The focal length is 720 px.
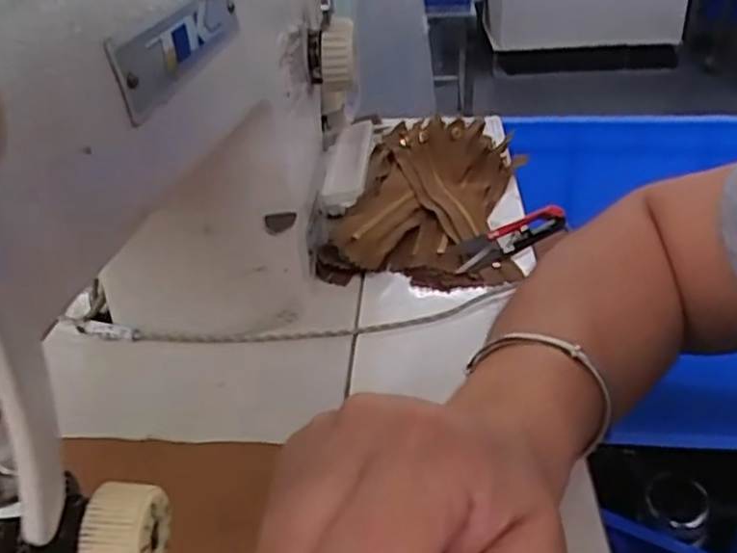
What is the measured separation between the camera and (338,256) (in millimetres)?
452

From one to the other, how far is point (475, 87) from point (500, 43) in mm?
177

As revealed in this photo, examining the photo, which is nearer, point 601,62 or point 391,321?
point 391,321

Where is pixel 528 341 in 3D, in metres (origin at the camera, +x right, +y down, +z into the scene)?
(0.066, 0.027, 0.298)

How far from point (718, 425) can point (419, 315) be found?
1.236 ft

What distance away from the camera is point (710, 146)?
0.864 metres

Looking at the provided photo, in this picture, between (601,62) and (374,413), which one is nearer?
(374,413)

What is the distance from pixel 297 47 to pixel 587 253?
0.623ft

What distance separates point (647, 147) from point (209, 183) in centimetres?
66.3

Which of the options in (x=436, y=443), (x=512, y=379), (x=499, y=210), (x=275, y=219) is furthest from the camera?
(x=499, y=210)

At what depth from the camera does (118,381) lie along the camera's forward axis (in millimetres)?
397

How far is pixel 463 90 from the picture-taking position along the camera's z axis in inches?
102.41

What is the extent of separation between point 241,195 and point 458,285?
6.19 inches

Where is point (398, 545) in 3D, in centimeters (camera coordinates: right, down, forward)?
(0.7, 6.1, 16.2)

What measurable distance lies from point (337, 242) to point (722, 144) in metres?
0.620

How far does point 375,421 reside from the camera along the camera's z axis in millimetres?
187

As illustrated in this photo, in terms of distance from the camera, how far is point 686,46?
8.547ft

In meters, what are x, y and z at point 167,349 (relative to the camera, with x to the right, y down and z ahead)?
(-0.114, 0.041, 0.404)

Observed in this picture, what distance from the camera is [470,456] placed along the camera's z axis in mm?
181

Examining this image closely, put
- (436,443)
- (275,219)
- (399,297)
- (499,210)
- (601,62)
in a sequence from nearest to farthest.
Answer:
(436,443) → (275,219) → (399,297) → (499,210) → (601,62)

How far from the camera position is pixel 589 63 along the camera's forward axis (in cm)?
258.8

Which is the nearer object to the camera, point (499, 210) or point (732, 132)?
point (499, 210)

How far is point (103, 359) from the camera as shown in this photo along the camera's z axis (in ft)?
1.324
